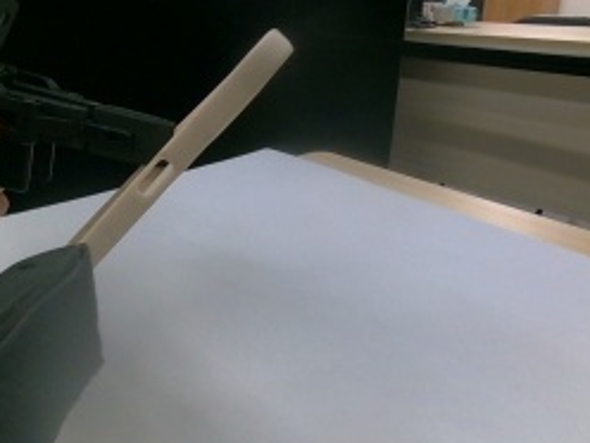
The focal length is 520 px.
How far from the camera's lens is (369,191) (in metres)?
0.566

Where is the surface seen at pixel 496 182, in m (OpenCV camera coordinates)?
(0.645, -0.126, 1.643)

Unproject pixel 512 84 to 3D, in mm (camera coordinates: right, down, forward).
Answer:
(643, -404, 1512)

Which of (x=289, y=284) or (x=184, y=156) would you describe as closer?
(x=184, y=156)

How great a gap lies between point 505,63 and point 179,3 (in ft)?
2.914

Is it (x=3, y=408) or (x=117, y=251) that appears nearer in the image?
(x=3, y=408)

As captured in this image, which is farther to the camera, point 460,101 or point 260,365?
point 460,101

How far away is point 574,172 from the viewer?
1449 mm

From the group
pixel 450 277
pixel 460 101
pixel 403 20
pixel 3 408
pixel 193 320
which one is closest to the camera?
pixel 3 408

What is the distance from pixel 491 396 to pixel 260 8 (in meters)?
1.574

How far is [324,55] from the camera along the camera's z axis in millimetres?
1553

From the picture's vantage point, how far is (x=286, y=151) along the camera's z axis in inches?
70.75

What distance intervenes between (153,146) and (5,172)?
2.88 inches

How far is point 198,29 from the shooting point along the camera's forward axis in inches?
59.64

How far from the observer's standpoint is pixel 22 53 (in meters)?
1.209

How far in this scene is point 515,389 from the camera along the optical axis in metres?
0.288

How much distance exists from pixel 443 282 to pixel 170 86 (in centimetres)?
128.6

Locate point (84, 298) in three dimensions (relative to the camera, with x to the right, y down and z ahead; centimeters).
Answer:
(-3.5, 1.3, 8.6)

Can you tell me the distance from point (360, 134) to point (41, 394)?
1520 millimetres

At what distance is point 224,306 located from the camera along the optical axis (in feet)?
1.231

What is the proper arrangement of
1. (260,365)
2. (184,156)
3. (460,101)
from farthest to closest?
(460,101) → (260,365) → (184,156)

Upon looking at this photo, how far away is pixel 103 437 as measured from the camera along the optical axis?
0.877ft

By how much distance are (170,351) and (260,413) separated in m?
0.082
